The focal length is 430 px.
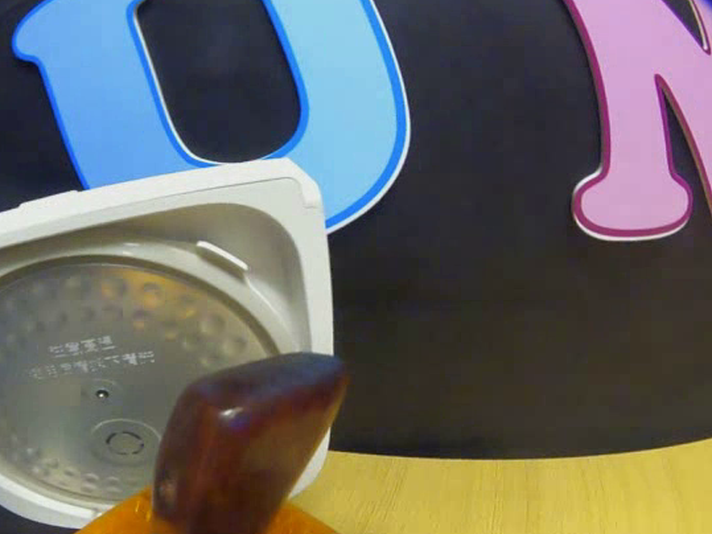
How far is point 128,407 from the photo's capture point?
16.5 centimetres

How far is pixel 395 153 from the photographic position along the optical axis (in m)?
0.286

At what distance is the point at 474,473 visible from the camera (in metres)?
0.461

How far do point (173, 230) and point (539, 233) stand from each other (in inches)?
10.25

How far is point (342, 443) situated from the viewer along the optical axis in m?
0.483

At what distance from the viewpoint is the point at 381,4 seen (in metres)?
0.240

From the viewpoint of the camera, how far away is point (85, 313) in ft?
0.478

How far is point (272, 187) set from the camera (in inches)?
6.00

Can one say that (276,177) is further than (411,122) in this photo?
No

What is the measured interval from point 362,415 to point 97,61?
45.3 centimetres

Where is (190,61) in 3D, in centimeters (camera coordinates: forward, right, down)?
(25.7, -10.2, -17.1)

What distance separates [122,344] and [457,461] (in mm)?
471

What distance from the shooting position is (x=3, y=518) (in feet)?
1.238

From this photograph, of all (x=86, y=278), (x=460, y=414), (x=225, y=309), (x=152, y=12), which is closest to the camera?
(x=86, y=278)

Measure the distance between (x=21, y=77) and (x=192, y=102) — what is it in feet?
0.564

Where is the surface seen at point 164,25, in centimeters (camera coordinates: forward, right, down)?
(24.2, -11.6, -20.6)

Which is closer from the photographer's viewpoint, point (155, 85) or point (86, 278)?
point (86, 278)

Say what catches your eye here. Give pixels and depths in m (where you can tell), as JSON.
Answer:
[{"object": "worktop", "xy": [530, 528]}, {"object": "raised lid", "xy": [81, 343], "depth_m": 0.149}]
